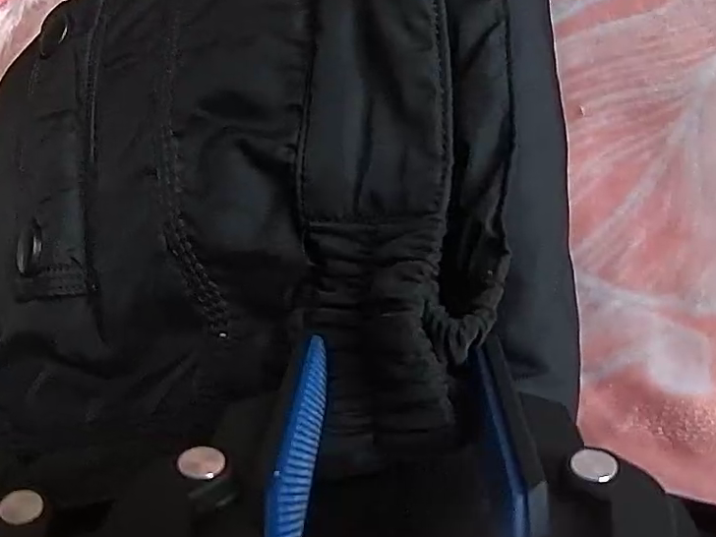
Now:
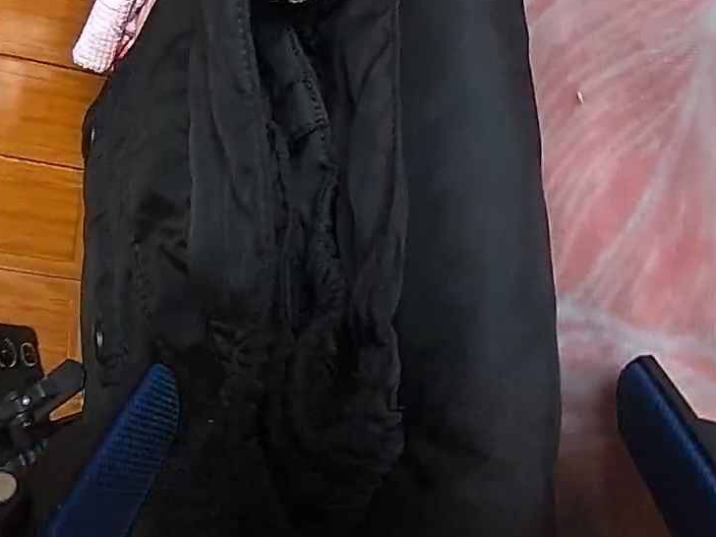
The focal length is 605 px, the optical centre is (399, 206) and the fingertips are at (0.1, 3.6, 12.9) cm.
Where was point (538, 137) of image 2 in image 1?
[565, 130]
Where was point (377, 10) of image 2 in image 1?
out of view
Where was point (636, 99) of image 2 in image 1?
[634, 120]
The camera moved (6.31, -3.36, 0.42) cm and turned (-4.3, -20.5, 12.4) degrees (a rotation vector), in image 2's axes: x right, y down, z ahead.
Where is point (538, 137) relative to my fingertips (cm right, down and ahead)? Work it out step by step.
In image 1: (565, 130)
Lens distortion: small
Without the rotation = (565, 130) rotated by (4.3, 20.5, -12.4) degrees = (807, -3)
Disparity in x = 807 − 538 = 269 px
Pixels from centre = 807 − 399 = 408 px
Depth = (focal length × move right − pixels from centre × move ahead) ÷ disparity = (605 × 6.31 − 408 × 0.42) ÷ 269 = (3817.55 − 171.36) ÷ 269 = 3646.19 ÷ 269 = 13.6 cm
Right of the camera = (x − centre x) × depth ÷ focal length = (538 − 399) × 13.6 ÷ 605 = 3.1 cm
Down from the camera = (y − centre y) × depth ÷ focal length = (137 − 206) × 13.6 ÷ 605 = -1.6 cm
Offset = (right, down, depth) − fingertips = (3.1, -1.6, 13.6) − (0.1, 3.6, 12.9) = (3.0, -5.2, 0.7) cm
Would closing now pinch that exact spot? no
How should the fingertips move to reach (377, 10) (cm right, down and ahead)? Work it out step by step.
In image 1: out of view, so can't triangulate
Depth ≈ 13.2 cm
Right of the camera = (x − centre x) × depth ÷ focal length = (377 − 399) × 13.2 ÷ 605 = -0.5 cm
Down from the camera = (y − centre y) × depth ÷ focal length = (10 − 206) × 13.2 ÷ 605 = -4.3 cm
Offset = (right, down, depth) − fingertips = (-0.5, -4.3, 13.2) − (0.1, 3.6, 12.9) = (-0.6, -7.9, 0.3) cm
Would closing now pinch that exact spot? no
